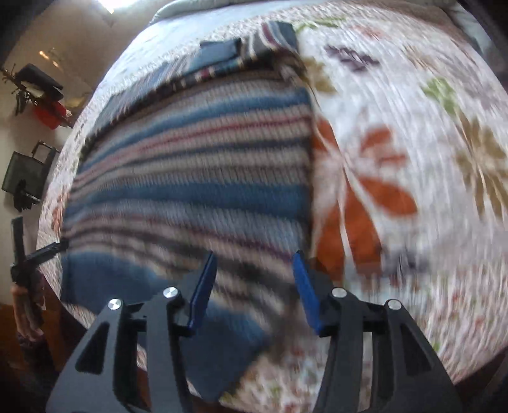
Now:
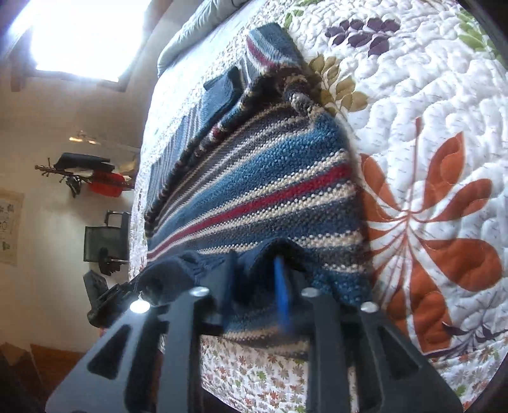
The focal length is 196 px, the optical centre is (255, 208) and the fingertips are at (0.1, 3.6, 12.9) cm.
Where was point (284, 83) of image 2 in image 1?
[281, 60]
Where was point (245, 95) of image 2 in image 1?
[247, 57]
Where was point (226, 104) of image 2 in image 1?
[222, 59]
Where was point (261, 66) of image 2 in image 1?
[271, 45]
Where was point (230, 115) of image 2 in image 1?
[226, 66]
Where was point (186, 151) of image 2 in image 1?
[166, 81]
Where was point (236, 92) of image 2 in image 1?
[235, 55]
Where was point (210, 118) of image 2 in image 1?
[202, 64]
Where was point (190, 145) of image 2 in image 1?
[172, 78]
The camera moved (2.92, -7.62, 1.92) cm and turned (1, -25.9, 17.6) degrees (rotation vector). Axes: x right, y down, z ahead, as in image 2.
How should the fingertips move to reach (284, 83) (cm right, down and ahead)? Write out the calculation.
In image 1: (281, 60)
Lens distortion: too large to triangulate
Estimated depth ≈ 15.0 cm
Right of the camera ≈ 2.6 cm
Down from the camera ≈ -11.4 cm
From the fingertips = (right, down, depth) - fingertips = (2.6, -11.4, 15.0) - (0.1, 3.6, 12.9) = (2.5, -15.0, 2.1) cm
Is that point where the fingertips would close? no
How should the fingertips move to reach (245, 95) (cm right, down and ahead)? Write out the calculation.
In image 1: (247, 57)
Lens distortion: too large to triangulate
Estimated depth ≈ 17.6 cm
Right of the camera ≈ -1.0 cm
Down from the camera ≈ -11.6 cm
From the fingertips = (right, down, depth) - fingertips = (-1.0, -11.6, 17.6) - (0.1, 3.6, 12.9) = (-1.1, -15.2, 4.7) cm
Is that point where the fingertips would close? no
